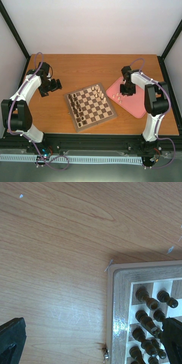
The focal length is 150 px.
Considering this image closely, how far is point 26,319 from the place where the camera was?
7.78 inches

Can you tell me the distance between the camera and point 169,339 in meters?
0.085

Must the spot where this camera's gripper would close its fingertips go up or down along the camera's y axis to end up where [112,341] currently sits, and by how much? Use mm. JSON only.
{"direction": "down", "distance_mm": 63}

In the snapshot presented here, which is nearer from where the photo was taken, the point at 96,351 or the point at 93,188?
the point at 93,188

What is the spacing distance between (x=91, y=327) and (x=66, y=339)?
0.042 meters

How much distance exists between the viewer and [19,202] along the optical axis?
15.9cm

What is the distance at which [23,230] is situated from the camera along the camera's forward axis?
168mm

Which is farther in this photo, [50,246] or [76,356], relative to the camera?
[76,356]

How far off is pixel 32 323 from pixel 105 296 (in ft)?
0.353

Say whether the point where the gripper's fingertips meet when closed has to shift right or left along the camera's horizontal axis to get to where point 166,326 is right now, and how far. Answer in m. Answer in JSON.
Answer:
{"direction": "right", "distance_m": 0.045}

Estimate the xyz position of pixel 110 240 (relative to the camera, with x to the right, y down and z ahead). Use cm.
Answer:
(2.5, -4.2, 19.3)

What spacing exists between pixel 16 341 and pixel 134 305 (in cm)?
15.4

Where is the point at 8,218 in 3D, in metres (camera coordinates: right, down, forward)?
(-0.090, -0.060, 0.161)

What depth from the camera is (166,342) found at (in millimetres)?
89

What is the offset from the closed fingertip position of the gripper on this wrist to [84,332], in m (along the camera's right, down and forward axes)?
(-0.011, 0.056, 0.129)

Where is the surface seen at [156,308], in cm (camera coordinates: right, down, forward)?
(7.6, 4.1, 17.0)

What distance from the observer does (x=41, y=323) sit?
0.204 meters

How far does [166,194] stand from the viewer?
0.624 ft

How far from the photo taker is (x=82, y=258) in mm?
191

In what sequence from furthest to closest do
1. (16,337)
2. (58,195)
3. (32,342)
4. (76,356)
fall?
1. (76,356)
2. (32,342)
3. (58,195)
4. (16,337)

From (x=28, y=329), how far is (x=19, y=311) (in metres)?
0.029

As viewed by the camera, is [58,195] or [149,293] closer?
[58,195]

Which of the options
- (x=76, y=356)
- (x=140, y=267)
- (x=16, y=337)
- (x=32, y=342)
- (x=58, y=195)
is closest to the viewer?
(x=16, y=337)

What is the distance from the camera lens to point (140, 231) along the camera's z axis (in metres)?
0.198

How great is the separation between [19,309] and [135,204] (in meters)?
0.201

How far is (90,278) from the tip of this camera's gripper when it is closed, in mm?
110

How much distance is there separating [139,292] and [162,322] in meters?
0.058
